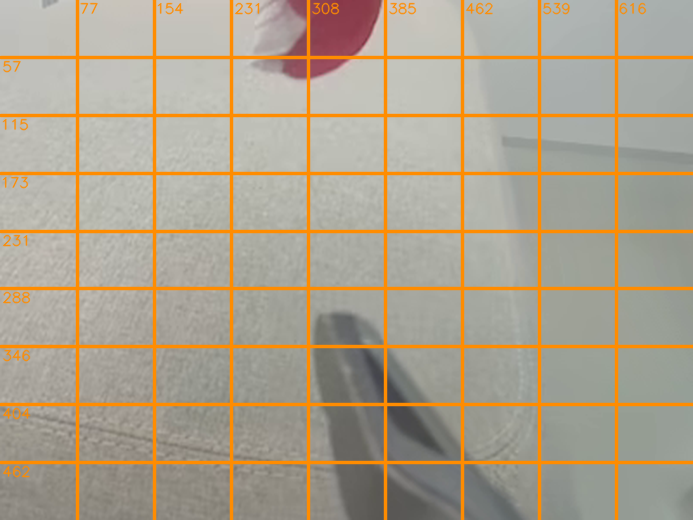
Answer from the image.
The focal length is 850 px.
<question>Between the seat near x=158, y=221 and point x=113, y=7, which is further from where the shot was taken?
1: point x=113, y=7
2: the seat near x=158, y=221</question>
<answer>1: point x=113, y=7</answer>
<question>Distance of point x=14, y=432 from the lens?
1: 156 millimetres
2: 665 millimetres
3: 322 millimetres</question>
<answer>3: 322 millimetres</answer>
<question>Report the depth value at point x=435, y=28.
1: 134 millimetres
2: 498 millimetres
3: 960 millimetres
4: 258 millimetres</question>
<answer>3: 960 millimetres</answer>
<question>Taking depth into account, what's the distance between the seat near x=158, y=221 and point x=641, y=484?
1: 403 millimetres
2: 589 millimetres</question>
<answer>2: 589 millimetres</answer>
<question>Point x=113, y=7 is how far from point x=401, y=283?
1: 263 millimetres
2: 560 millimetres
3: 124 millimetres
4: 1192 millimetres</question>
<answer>2: 560 millimetres</answer>
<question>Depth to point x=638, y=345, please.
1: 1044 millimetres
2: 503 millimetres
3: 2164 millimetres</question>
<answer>1: 1044 millimetres</answer>
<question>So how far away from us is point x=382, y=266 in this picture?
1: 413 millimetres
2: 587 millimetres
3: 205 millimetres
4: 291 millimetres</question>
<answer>1: 413 millimetres</answer>
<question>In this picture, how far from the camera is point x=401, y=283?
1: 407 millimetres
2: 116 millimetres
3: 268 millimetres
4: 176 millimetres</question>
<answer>1: 407 millimetres</answer>
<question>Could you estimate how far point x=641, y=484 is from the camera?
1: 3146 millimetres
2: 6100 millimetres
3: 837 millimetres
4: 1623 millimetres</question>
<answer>3: 837 millimetres</answer>
